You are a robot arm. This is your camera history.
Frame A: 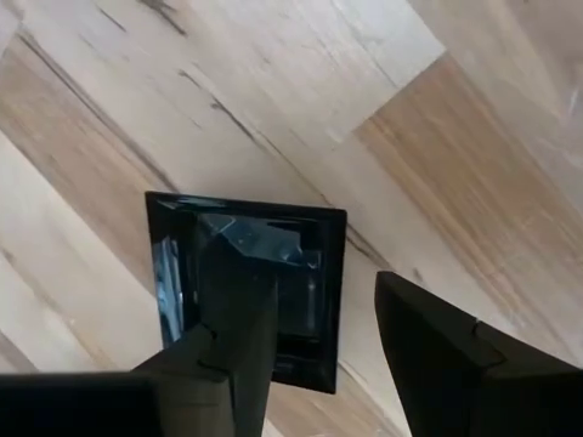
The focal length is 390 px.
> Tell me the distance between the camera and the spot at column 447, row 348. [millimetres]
66 millimeters
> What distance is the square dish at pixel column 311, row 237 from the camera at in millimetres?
127 millimeters
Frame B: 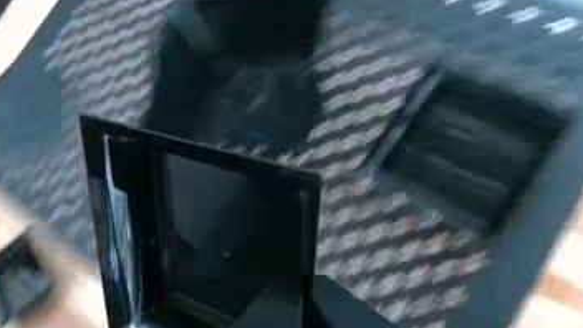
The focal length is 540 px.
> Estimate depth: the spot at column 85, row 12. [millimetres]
340 millimeters
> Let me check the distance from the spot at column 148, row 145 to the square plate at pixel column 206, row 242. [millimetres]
28 millimeters
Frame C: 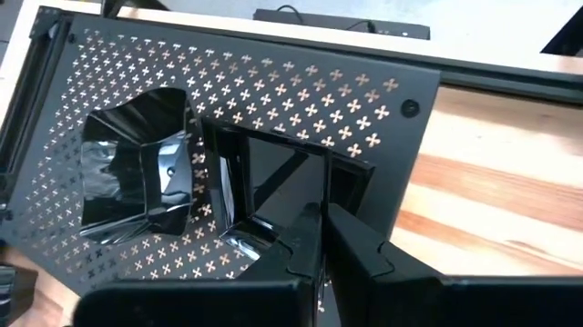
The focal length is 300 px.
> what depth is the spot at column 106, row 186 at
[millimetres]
194 millimeters
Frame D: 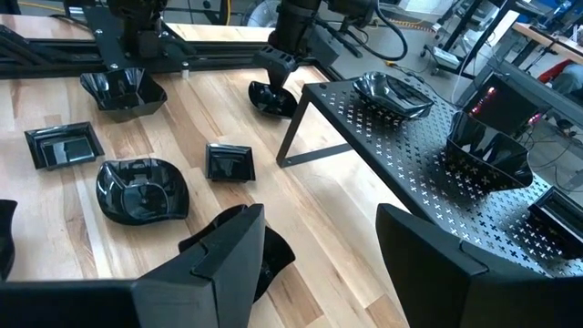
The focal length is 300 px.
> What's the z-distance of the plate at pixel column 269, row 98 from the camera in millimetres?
504 millimeters
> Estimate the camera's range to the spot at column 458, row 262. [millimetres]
62 millimeters
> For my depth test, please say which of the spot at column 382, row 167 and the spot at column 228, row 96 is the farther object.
the spot at column 228, row 96
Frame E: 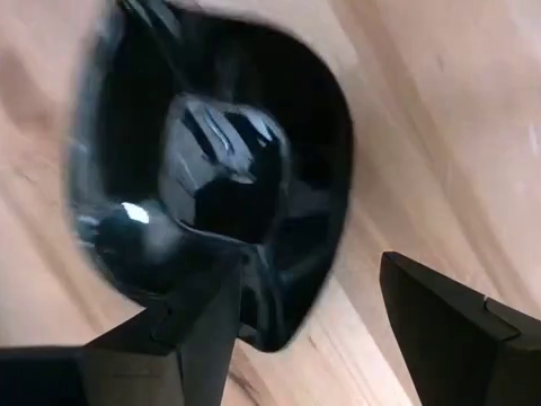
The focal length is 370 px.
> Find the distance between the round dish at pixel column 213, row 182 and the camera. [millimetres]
121 millimeters
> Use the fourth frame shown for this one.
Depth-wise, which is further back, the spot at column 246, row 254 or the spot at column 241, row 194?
the spot at column 241, row 194
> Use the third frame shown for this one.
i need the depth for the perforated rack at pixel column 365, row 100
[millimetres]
163 millimeters
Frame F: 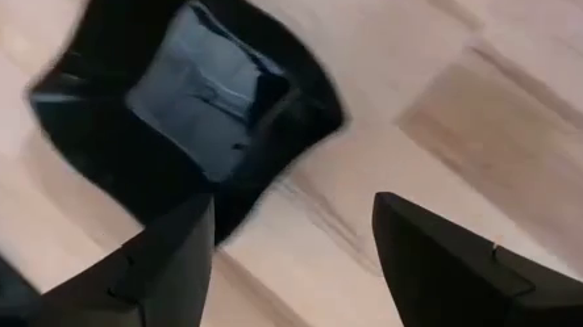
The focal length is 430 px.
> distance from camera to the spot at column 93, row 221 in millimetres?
198 millimeters
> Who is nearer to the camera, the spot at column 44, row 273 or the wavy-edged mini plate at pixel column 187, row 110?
the wavy-edged mini plate at pixel column 187, row 110
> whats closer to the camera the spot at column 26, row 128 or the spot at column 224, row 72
the spot at column 224, row 72
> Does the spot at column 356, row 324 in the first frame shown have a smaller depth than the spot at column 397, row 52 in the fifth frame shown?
no
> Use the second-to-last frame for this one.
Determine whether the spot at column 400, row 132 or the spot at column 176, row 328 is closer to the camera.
the spot at column 176, row 328
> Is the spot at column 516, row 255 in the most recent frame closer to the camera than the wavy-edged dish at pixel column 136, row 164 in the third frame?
yes
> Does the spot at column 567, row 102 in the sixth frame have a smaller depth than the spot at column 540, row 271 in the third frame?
yes
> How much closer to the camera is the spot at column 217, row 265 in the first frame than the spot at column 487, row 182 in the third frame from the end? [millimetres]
150 millimeters
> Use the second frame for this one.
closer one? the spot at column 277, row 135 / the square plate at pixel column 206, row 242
the square plate at pixel column 206, row 242
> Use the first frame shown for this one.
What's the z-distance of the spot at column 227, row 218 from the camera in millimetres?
134 millimeters
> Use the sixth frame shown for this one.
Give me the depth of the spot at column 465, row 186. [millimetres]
158 millimeters
